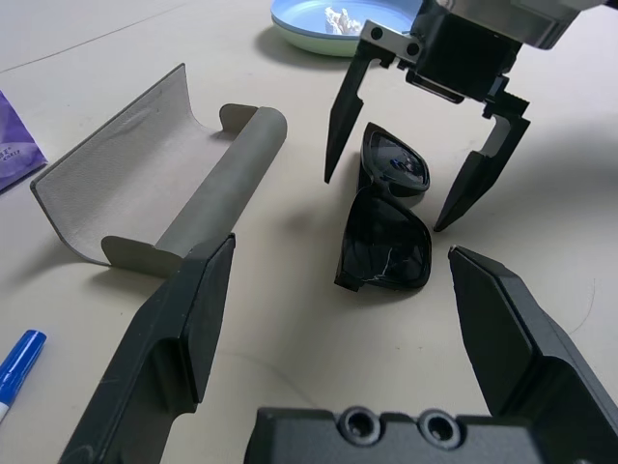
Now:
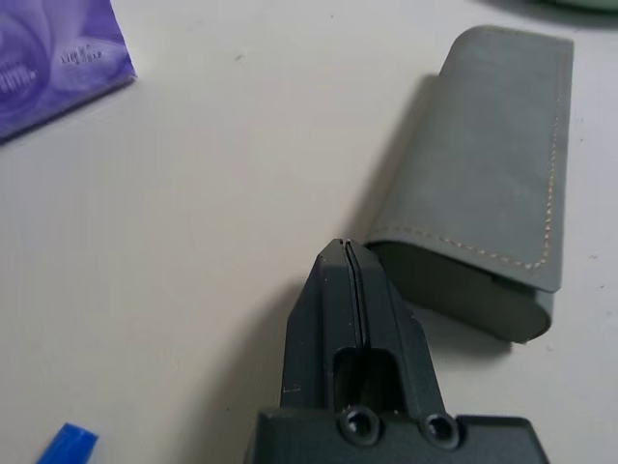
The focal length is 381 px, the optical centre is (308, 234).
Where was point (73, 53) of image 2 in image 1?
[1, 154]
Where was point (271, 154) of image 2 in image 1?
[141, 186]
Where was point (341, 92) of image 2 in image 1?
[187, 142]
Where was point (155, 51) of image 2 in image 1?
[59, 144]
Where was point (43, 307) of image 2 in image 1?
out of view
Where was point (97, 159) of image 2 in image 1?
[26, 213]
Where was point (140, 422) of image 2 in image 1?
[69, 330]
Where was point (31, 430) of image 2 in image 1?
[6, 347]
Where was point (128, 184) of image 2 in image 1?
[49, 222]
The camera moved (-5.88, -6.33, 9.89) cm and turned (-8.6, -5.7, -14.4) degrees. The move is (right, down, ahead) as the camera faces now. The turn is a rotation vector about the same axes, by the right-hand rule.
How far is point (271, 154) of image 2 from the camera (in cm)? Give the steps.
Same point in image 1: (141, 186)
Lens distortion: small
With the camera's turn undone = (141, 186) rotated by (8.6, 5.7, 14.4) degrees = (203, 94)
Disparity in x = 203 - 271 = -68 px
Pixels from centre = 203 - 308 = -105 px
Depth = (focal length · move right - pixels from centre · move ahead) / disparity = (381 · (-5.88) - (-105) · 9.89) / (-68) = (-2240.28 - (-1038.45)) / (-68) = -1201.83 / (-68) = 17.7 cm
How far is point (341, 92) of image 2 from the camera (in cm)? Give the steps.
Same point in image 1: (187, 142)
Lens distortion: small
With the camera's turn undone = (187, 142) rotated by (8.6, 5.7, 14.4) degrees = (256, 58)
Disparity in x = 256 - 341 = -85 px
Pixels from centre = 256 - 308 = -52 px
Depth = (focal length · move right - pixels from centre · move ahead) / disparity = (381 · (-5.88) - (-52) · 9.89) / (-85) = (-2240.28 - (-514.28)) / (-85) = -1726 / (-85) = 20.3 cm
